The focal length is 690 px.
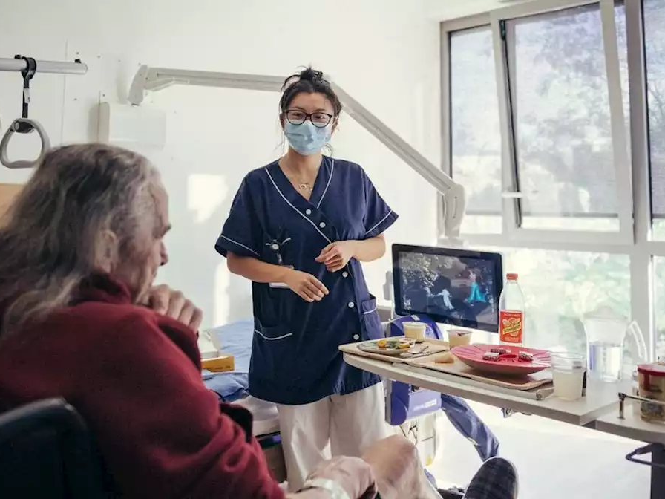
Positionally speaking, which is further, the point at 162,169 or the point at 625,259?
the point at 625,259

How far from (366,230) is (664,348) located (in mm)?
2259

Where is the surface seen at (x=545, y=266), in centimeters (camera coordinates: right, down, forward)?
(119, 10, 392)

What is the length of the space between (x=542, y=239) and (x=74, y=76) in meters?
2.60

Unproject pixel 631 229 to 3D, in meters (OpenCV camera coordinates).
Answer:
(1.48, -0.10, 3.52)

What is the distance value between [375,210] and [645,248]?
209 cm

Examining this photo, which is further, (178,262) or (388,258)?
(388,258)

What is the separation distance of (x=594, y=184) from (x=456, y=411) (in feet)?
6.33

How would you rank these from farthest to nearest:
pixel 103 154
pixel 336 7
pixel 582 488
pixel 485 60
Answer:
pixel 485 60
pixel 336 7
pixel 582 488
pixel 103 154

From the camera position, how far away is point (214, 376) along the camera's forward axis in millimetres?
2089

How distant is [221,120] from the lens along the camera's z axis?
2892mm

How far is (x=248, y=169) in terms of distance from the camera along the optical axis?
9.90 ft

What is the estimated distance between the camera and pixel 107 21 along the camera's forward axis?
2513mm

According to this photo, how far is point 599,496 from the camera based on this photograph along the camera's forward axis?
8.49 feet

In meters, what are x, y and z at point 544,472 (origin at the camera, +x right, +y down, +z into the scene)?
(0.86, 0.91, 2.85)

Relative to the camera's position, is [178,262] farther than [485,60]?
No

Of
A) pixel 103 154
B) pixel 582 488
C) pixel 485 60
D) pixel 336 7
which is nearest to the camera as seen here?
pixel 103 154

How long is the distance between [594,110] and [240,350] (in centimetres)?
230

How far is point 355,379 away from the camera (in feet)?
5.97

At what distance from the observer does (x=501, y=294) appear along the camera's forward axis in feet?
5.92

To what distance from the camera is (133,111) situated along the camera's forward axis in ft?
8.23

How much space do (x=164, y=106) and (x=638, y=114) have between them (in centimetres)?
231

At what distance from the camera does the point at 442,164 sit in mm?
4179
